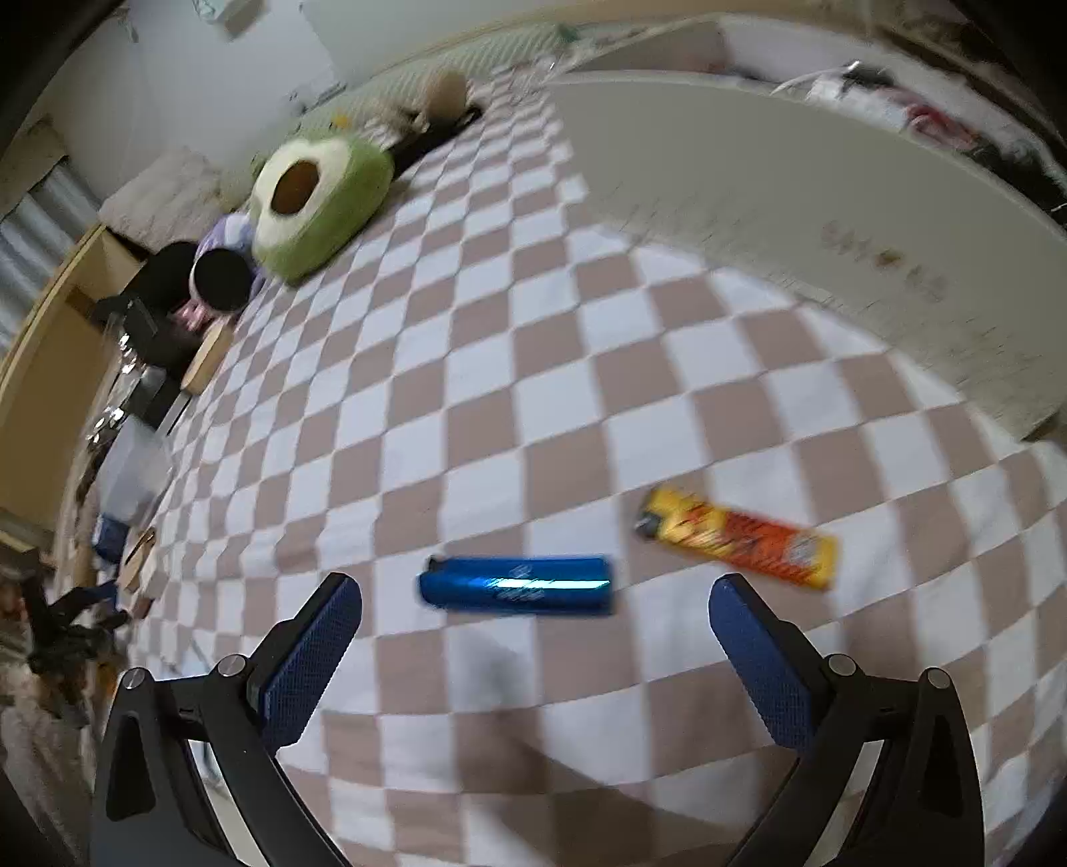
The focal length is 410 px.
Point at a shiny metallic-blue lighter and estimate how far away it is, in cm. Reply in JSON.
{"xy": [517, 585], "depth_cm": 15.2}
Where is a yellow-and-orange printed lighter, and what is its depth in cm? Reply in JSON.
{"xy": [737, 537], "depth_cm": 13.4}
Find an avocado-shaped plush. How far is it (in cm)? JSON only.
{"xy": [317, 201], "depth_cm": 28.5}
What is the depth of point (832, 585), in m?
0.119
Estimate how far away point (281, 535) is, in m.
0.216
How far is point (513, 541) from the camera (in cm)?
17.0
